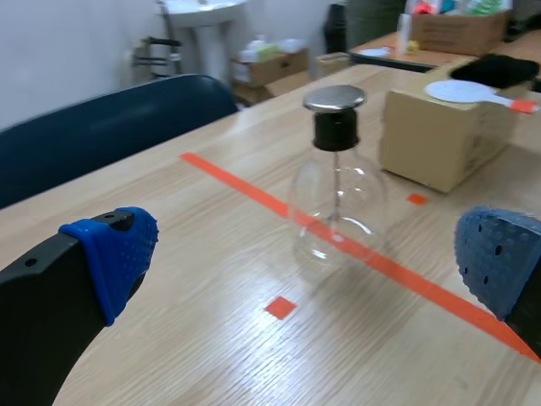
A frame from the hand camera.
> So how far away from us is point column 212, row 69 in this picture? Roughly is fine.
Somewhere near 2.44 meters.
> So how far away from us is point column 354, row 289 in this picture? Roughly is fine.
Somewhere near 0.33 meters.
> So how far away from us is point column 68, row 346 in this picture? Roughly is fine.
Somewhere near 0.08 meters.
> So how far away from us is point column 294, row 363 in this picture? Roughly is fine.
Somewhere near 0.28 meters.
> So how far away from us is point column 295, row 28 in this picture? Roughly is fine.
Somewhere near 2.49 meters.
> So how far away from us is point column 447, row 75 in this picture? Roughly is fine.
Somewhere near 0.46 meters.
